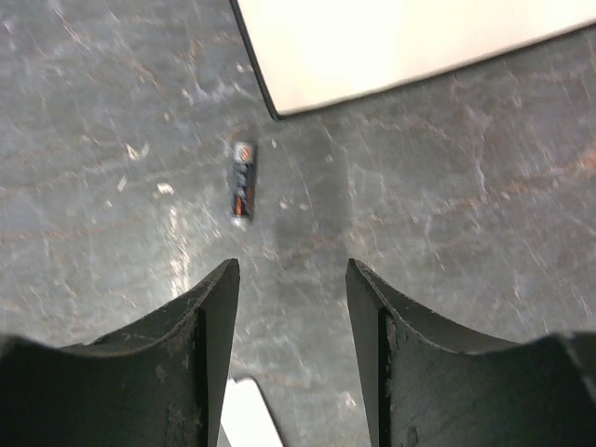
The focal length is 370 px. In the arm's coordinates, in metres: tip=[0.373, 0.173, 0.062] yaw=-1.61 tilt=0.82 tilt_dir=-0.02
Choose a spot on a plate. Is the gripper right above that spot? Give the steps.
Plate: at (391, 47)
Spot straight below the gripper: (292, 252)
Gap right in the image ~ 0.048 m
Gap up in the image ~ 0.101 m
Image right, in the arm's axes = (cos(yaw), sin(yaw)) = (cos(-1.61), sin(-1.61)) = (-0.039, -0.999)
Image up, in the arm's axes = (-sin(yaw), cos(yaw)) = (0.999, -0.039)
Move = gap right * image right + gap up * image up = 0.048 * (-0.039, -0.999) + 0.101 * (0.999, -0.039) = (0.099, -0.052) m
Goal = tip + move = (0.373, 0.173) + (0.099, -0.052) = (0.472, 0.121) m
Distance to move = sqrt(0.099**2 + (-0.052)**2) = 0.112 m
Lined up (within 0.02 m)? 0.112 >= 0.02, so no
